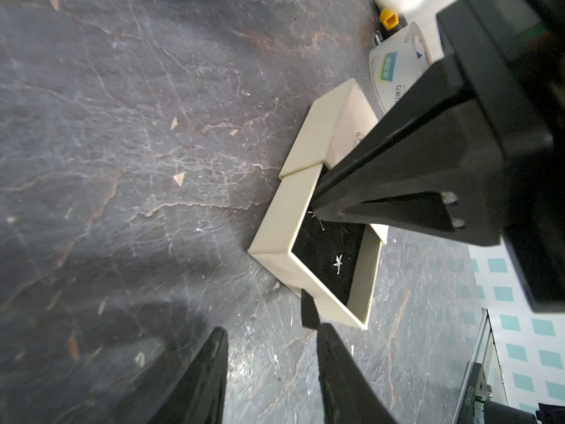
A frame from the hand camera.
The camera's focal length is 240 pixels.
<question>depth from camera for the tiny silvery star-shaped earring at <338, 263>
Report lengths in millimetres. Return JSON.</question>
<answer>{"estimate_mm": 154}</answer>
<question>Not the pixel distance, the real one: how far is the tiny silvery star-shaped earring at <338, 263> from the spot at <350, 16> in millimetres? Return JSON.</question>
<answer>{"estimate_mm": 283}</answer>
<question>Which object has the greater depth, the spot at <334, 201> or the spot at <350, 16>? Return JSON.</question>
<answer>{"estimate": "spot at <350, 16>"}</answer>
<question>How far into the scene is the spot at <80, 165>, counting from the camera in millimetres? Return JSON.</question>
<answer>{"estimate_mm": 80}</answer>
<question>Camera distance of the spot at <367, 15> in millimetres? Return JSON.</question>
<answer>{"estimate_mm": 320}</answer>
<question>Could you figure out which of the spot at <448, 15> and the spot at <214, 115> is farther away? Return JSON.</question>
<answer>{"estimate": "spot at <214, 115>"}</answer>
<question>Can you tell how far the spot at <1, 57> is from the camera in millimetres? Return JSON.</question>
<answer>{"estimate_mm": 69}</answer>
